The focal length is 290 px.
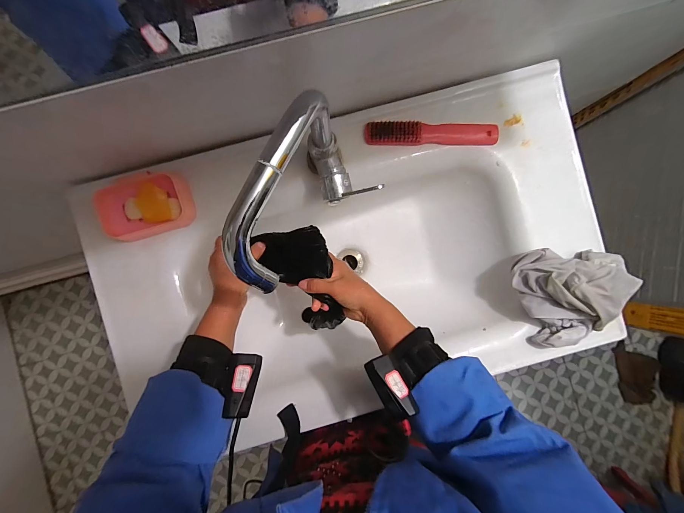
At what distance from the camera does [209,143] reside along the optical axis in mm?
476

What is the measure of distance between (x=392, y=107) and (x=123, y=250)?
47.8 centimetres

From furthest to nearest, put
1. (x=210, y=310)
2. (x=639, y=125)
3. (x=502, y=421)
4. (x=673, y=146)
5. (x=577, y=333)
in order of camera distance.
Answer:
1. (x=639, y=125)
2. (x=673, y=146)
3. (x=577, y=333)
4. (x=210, y=310)
5. (x=502, y=421)

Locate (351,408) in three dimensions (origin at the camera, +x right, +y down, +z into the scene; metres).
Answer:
(0.015, 0.244, 0.464)

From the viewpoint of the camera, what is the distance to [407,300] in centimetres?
61.6

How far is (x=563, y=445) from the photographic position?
25.0 cm

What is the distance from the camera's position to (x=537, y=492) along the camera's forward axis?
20.6 centimetres

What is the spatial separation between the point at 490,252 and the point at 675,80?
1.946 ft

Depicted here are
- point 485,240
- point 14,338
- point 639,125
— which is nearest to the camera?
point 485,240

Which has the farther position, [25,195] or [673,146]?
[25,195]

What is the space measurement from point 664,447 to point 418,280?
1.51m

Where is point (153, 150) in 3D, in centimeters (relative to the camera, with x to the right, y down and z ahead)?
(-28.0, -15.8, 43.1)

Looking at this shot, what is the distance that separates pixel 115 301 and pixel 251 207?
0.35 metres

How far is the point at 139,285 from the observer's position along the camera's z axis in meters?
0.45

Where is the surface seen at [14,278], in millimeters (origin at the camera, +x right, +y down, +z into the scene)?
(-1192, 82, 1056)

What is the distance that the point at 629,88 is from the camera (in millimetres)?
711

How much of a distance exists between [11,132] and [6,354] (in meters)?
0.88

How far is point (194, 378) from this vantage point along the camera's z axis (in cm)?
32.0

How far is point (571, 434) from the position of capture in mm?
1205

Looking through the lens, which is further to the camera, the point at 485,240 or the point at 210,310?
the point at 485,240

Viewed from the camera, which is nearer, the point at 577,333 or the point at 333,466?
the point at 333,466

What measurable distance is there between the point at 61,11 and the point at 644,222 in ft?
3.48

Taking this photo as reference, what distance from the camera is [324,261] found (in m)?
0.42
